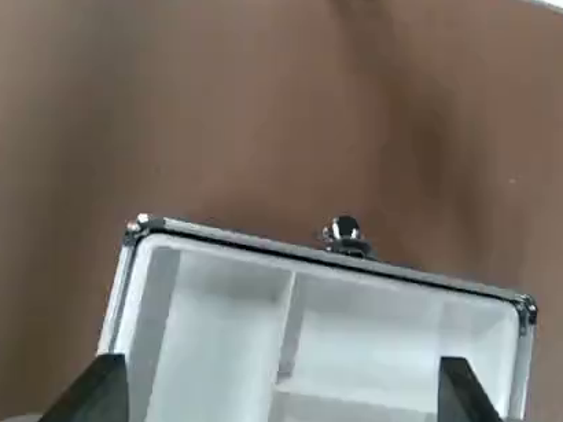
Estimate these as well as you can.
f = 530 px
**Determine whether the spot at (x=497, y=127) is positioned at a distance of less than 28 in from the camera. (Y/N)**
Y

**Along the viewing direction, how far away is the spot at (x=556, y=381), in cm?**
45.4

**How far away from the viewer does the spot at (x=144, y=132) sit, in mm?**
407

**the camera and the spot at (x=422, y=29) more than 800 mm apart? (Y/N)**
N

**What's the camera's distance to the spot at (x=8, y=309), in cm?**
38.2

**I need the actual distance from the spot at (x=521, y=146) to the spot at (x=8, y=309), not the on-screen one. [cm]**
43.2

